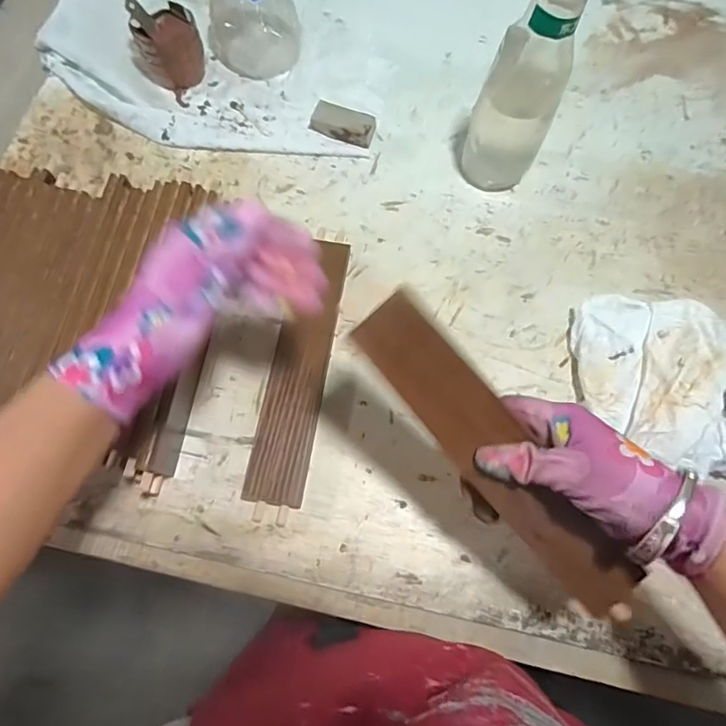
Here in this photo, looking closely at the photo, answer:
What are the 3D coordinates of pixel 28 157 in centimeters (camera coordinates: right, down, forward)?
(-37.5, -23.2, 56.0)

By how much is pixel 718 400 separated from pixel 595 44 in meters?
0.48

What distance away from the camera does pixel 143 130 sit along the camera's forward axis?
0.56 metres

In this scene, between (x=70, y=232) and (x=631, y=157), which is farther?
(x=631, y=157)

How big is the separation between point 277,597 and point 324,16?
2.189ft

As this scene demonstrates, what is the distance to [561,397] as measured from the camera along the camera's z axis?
0.49 meters

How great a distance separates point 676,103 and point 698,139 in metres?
0.06

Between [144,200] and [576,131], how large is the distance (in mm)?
488

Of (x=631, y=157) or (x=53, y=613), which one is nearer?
(x=631, y=157)

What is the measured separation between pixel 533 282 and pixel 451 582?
301 millimetres

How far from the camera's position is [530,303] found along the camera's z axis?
51.5 centimetres

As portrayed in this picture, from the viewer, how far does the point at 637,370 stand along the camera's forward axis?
451mm

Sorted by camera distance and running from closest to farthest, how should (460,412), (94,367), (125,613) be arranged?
(94,367)
(460,412)
(125,613)

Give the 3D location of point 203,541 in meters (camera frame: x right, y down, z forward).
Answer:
(-0.137, 0.152, 0.445)

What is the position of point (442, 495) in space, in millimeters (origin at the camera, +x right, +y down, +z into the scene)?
(71, 117, 456)

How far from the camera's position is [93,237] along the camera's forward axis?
0.46m

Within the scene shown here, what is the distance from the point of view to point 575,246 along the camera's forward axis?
538mm

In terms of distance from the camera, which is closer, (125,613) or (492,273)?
(492,273)

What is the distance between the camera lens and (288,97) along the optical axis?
582mm

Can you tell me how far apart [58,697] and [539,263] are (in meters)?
1.48

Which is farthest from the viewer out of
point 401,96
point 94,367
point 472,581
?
point 401,96

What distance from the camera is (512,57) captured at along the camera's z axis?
16.95 inches

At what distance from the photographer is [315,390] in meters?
0.47
